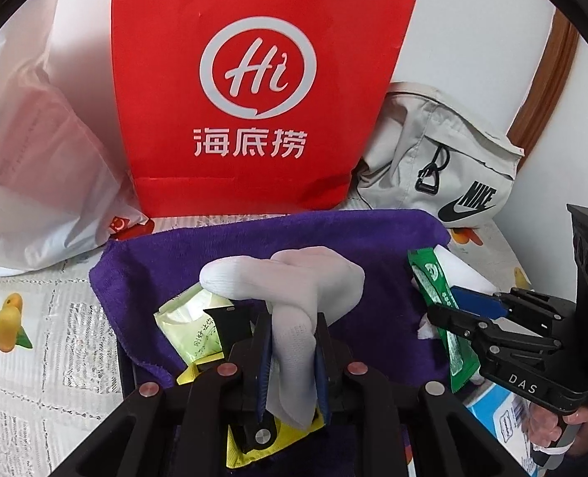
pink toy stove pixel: no pink toy stove visible
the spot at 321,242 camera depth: 250 millimetres
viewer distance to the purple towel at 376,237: 273 millimetres
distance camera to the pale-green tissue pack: 152 millimetres
